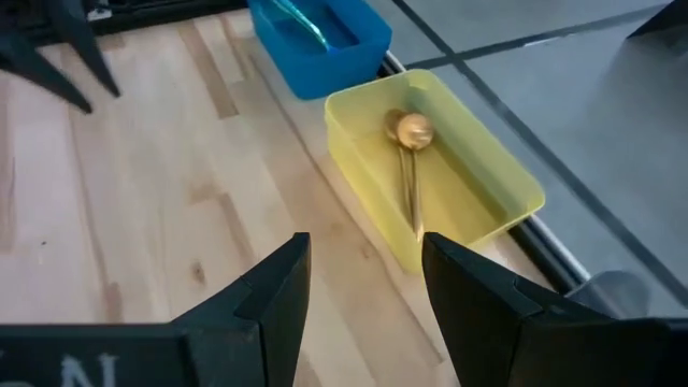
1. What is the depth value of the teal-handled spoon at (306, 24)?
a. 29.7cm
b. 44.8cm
b
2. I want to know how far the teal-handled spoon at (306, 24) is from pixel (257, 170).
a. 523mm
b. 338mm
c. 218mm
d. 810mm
c
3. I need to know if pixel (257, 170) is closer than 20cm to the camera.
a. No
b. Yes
a
